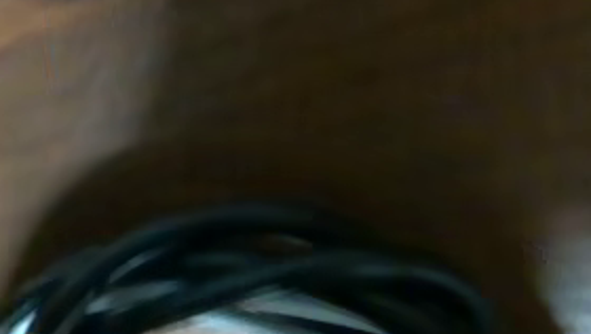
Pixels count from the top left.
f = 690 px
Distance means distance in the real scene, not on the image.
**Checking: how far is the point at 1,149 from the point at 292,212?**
Close to 48 mm.

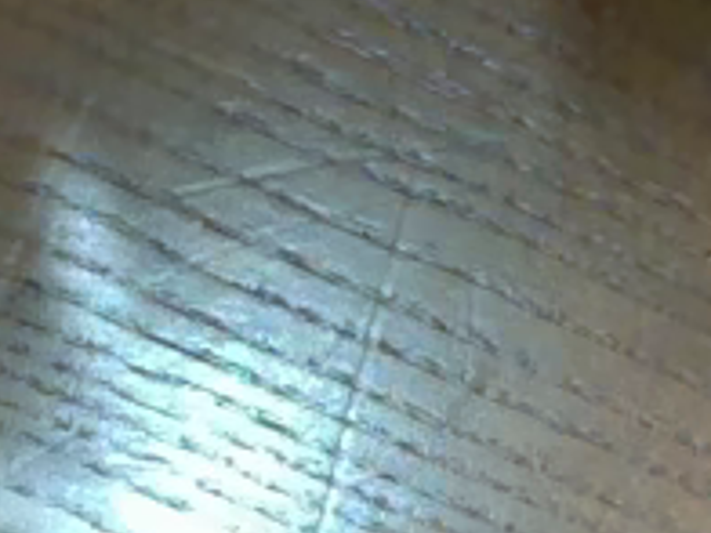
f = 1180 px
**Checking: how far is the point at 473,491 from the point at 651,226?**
Close to 31 mm.

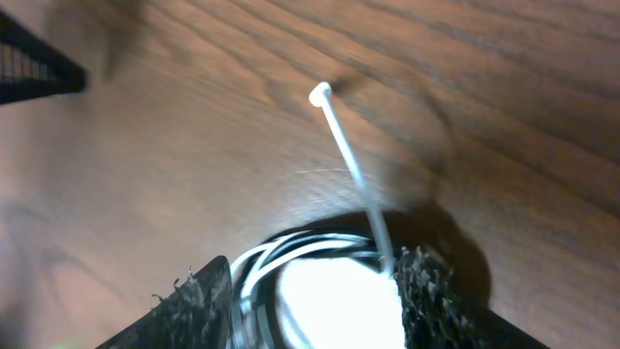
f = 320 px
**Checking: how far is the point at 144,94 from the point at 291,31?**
Close to 121 mm.

